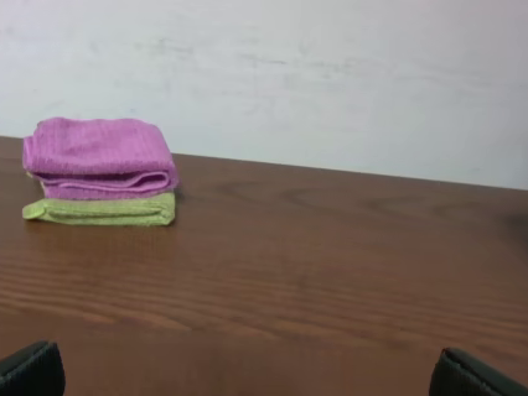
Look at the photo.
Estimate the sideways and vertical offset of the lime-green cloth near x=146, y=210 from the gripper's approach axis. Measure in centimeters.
10.7 centimeters to the left, 10.9 centimeters down
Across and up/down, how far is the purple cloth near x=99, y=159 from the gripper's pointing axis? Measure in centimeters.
15.6 centimeters to the left, 5.5 centimeters down
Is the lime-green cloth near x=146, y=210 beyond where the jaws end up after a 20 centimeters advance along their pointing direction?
yes
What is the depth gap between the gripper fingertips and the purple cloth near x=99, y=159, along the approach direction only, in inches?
roughly 13.6 inches
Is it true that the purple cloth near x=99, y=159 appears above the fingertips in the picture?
yes
